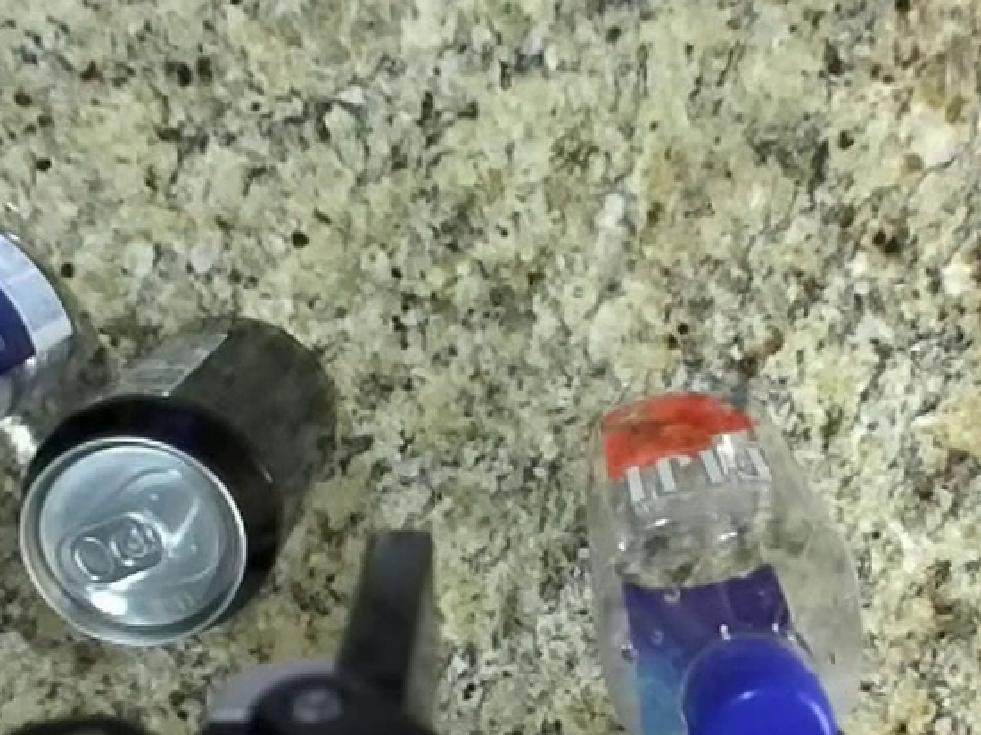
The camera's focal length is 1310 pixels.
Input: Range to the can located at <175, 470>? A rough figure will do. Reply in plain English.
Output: In camera coordinates, the can located at <175, 470> has a depth of 0.31 m.
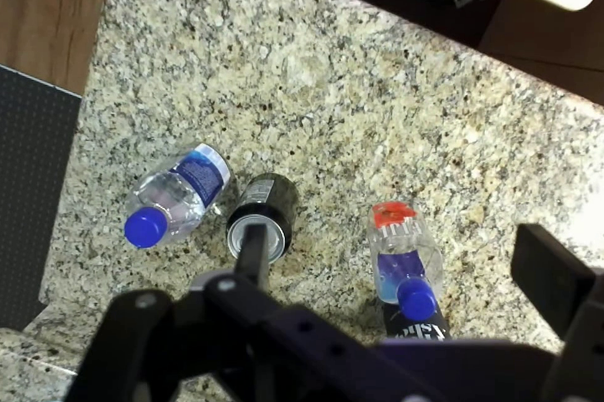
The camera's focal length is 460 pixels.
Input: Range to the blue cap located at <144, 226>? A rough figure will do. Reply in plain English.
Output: In camera coordinates, the blue cap located at <144, 226> has a depth of 0.36 m.
